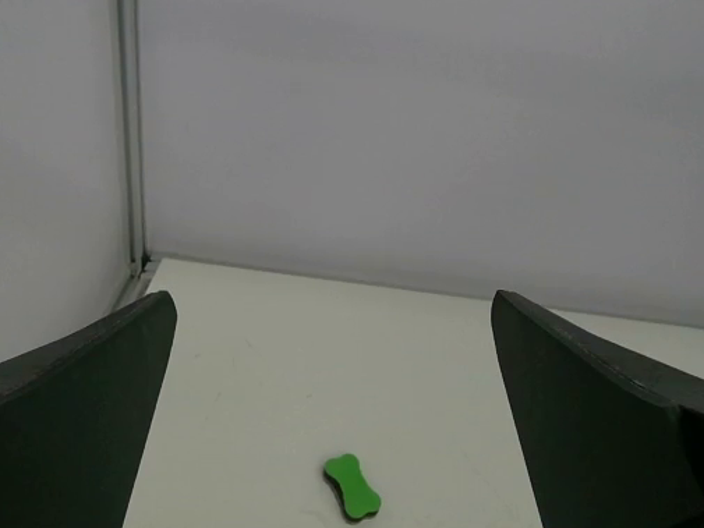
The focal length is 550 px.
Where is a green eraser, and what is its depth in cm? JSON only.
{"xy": [357, 499], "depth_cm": 57.5}
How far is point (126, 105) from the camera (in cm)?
78.3
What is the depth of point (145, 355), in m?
0.130
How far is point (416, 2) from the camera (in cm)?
71.7
